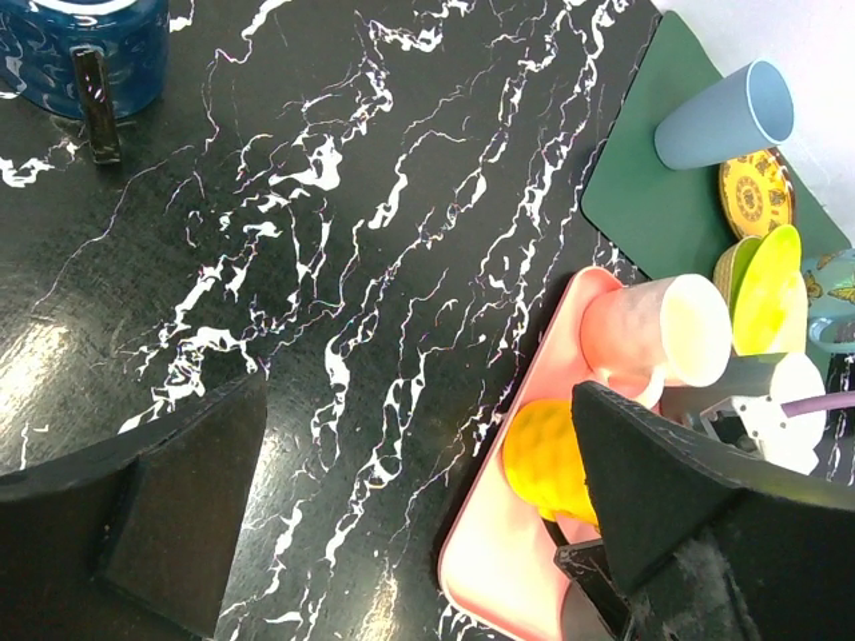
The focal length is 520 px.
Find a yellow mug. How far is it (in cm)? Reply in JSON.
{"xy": [541, 457], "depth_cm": 36.0}
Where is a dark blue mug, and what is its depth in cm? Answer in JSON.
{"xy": [87, 59], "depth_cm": 23.4}
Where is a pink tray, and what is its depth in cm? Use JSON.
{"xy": [500, 577], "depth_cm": 39.7}
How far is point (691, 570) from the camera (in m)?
0.085
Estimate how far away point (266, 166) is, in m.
0.342
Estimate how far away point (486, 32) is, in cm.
44.5
